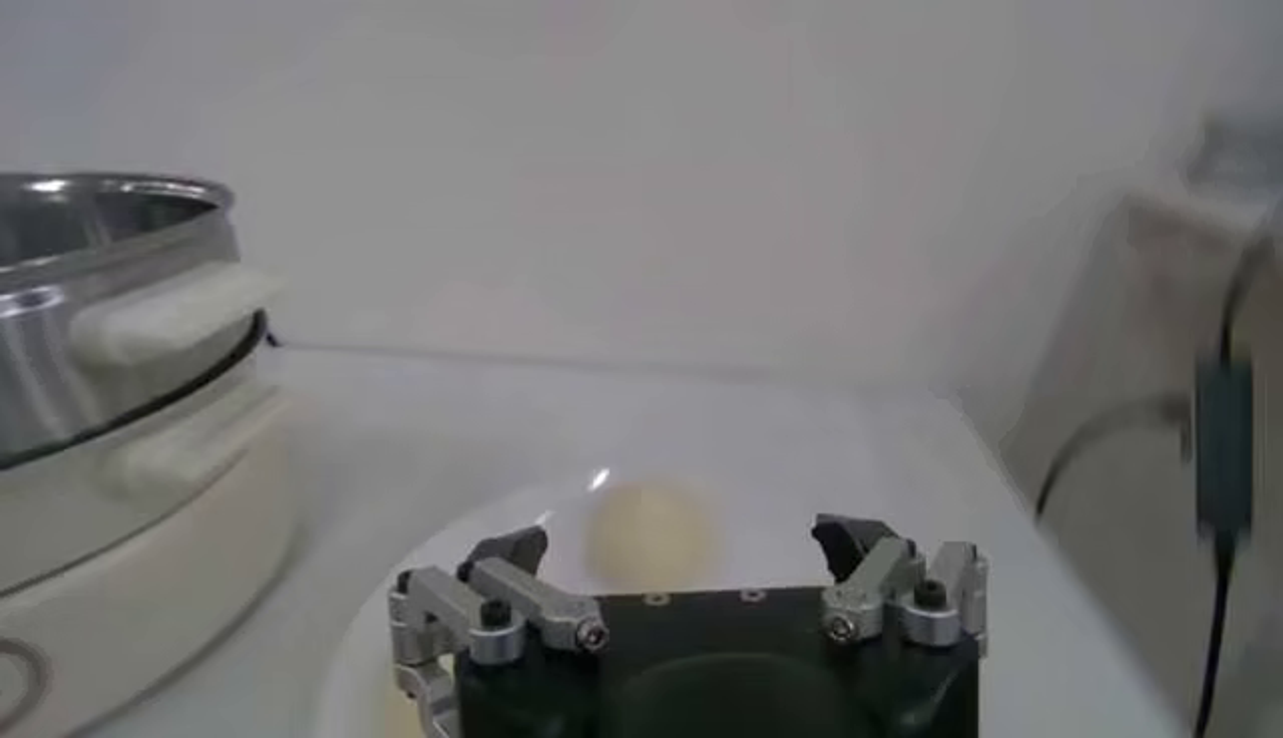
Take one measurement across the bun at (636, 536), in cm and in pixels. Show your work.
Actual size ~ 8.2 cm
Opposite edges: (586, 536), (714, 536)
Size in the image = 714 - 586 = 128 px
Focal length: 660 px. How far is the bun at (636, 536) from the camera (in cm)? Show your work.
Depth = focal length * actual size / size in the image = 660 * 8.2 / 128 = 42.3 cm
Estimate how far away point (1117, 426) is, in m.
0.627
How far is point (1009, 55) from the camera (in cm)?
50.3
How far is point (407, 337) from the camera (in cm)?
69.8
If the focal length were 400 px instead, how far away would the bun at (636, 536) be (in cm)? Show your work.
Depth = focal length * actual size / size in the image = 400 * 8.2 / 128 = 25.6 cm
